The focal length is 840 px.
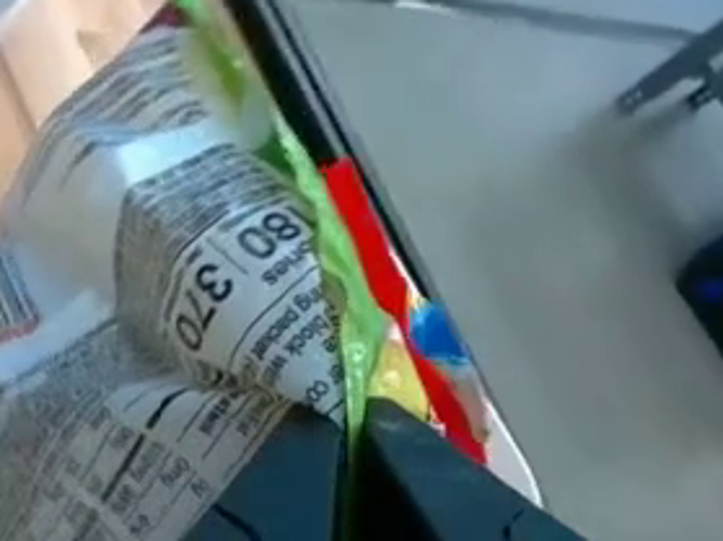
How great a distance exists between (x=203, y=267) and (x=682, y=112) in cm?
343.9

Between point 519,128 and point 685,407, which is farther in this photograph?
point 519,128

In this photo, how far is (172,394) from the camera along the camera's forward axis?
10.9 centimetres

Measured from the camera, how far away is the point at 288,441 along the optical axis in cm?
9.0

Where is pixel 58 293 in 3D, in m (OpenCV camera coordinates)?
(-0.047, 0.004, 0.127)

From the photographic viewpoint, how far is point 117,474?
0.110 m

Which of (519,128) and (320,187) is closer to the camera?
(320,187)

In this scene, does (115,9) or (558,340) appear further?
(558,340)

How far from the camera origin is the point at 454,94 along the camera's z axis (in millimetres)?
2327

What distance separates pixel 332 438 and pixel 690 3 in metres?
4.371

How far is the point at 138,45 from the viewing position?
0.450 feet

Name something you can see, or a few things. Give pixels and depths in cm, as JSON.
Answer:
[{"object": "crinkled food packet", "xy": [143, 402], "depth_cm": 11.1}]

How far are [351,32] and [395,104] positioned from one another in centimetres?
22.3

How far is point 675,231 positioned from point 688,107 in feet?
2.546

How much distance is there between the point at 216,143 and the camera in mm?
120

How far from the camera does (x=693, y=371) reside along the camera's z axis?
2.400m

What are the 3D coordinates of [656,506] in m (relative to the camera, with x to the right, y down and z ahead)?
(0.678, 0.547, 1.999)

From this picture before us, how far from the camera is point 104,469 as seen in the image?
0.365 feet
